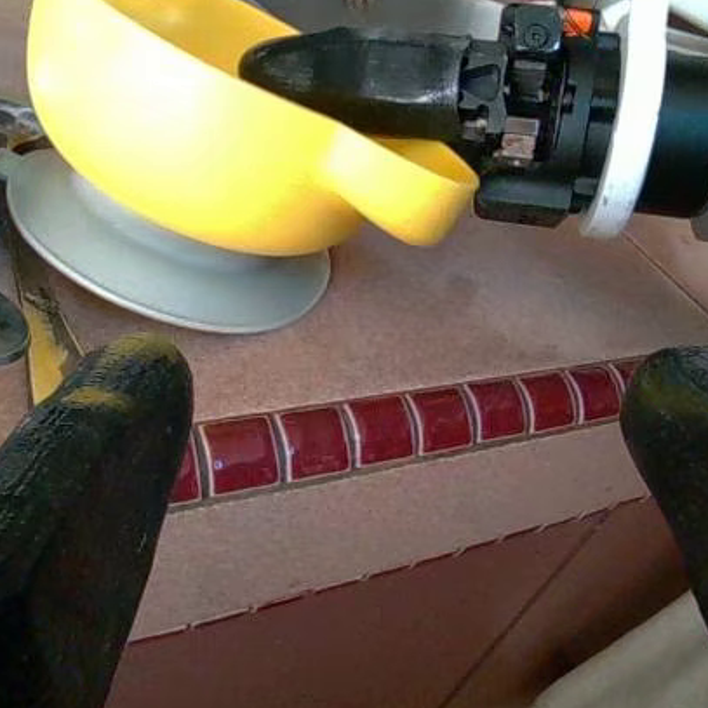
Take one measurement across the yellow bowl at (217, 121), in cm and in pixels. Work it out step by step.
Real span ≈ 11.0 cm
Opposite edges: (30, 24), (441, 237)
Apparent span = sqrt((441 - 30)^2 + (237 - 24)^2) = 463 px
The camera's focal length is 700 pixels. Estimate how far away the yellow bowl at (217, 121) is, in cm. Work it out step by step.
Distance from the camera = focal length * real span / apparent span = 700 * 11.0 / 463 = 16.6 cm
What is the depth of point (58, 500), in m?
0.063
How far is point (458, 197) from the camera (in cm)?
16.6
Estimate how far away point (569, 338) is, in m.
0.231
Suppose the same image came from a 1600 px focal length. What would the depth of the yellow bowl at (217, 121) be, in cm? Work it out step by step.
Distance from the camera = focal length * real span / apparent span = 1600 * 11.0 / 463 = 38.0 cm
